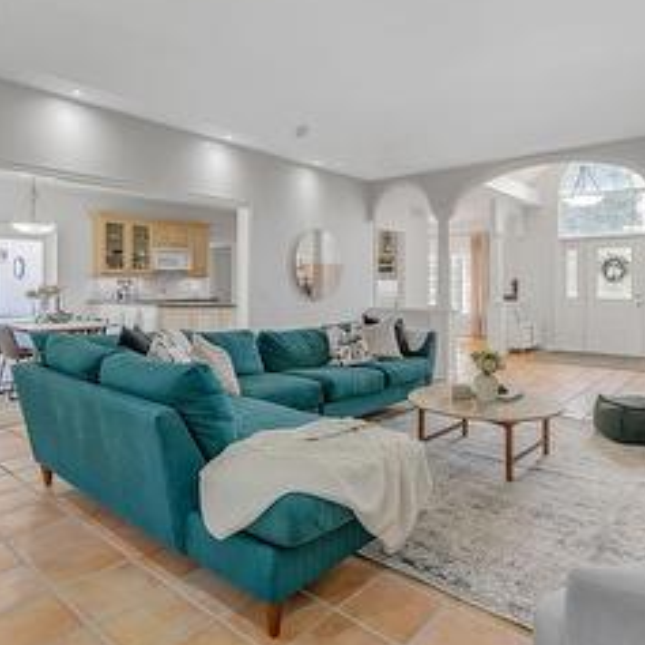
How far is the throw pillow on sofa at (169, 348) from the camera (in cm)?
345.1
